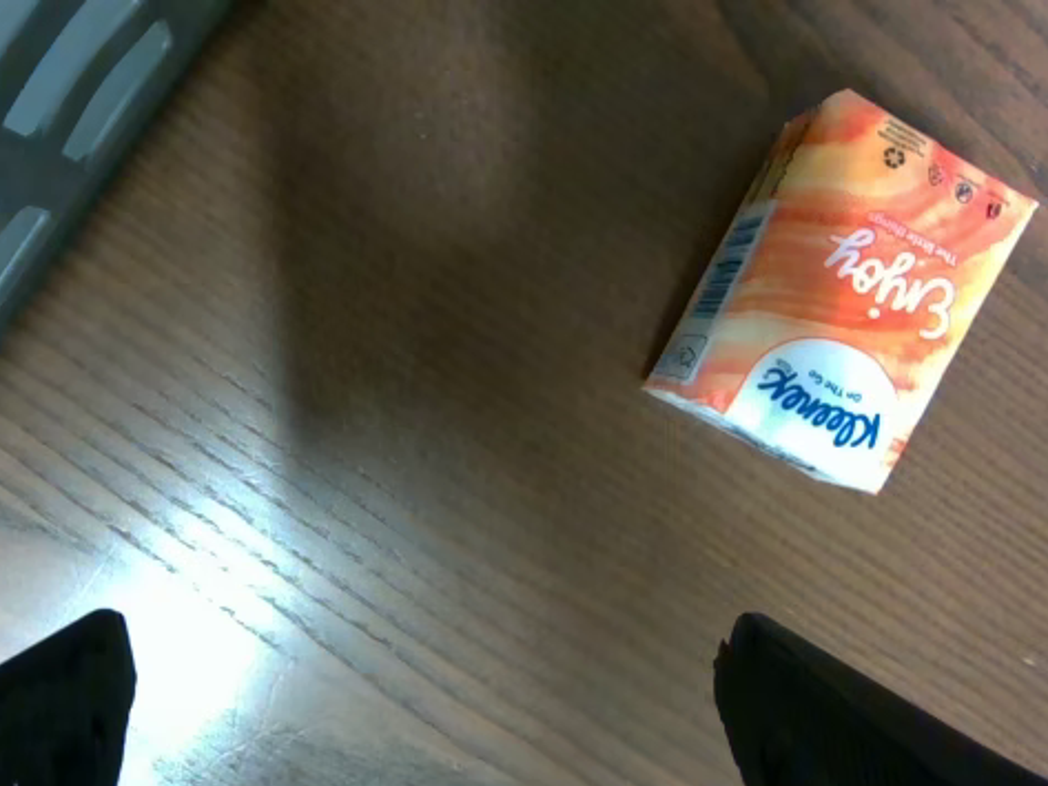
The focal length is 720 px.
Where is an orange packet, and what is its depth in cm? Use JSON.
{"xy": [874, 231], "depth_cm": 15.3}
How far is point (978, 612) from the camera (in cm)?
19.4
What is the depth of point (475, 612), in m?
0.185
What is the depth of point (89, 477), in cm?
17.6
